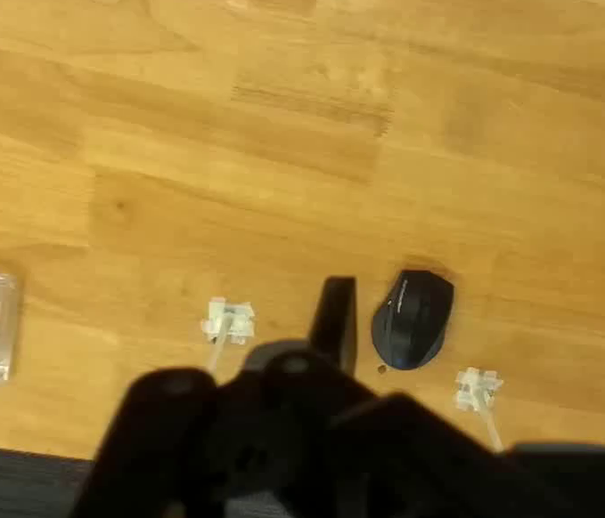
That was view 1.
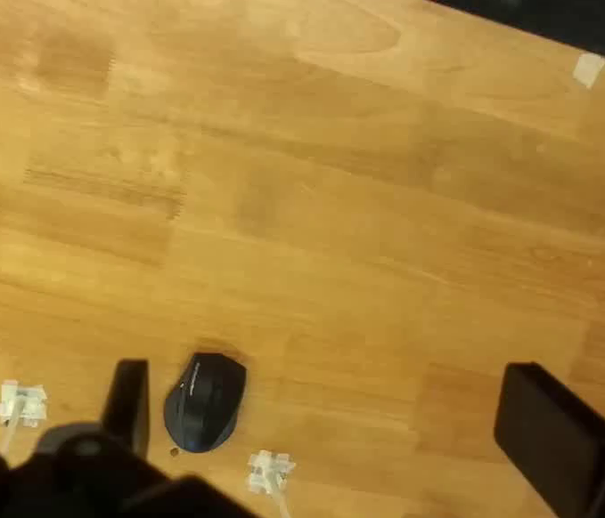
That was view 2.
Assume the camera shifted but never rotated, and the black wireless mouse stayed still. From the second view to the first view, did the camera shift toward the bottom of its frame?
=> yes
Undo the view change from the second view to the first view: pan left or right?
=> right
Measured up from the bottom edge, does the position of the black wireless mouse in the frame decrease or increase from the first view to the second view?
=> decrease
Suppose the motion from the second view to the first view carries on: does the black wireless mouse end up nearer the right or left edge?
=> right
